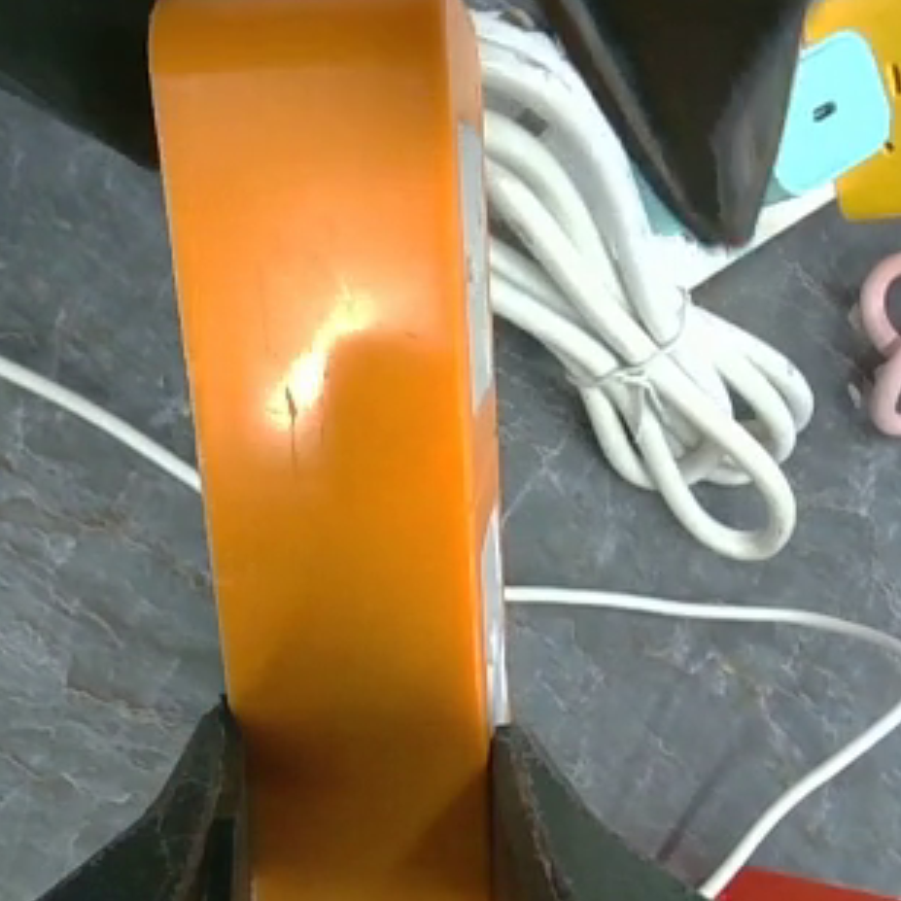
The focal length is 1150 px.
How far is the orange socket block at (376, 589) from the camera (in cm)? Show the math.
Real size ≈ 3.1 cm
Opposite edges: (215, 603), (486, 581)
Size in pixels = sqrt((486 - 215)^2 + (603 - 581)^2) = 272 px
Depth = focal length * real size / size in pixels = 1150 * 3.1 / 272 = 13.1 cm
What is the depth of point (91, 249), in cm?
25.1
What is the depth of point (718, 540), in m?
0.32
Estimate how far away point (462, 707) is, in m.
0.13
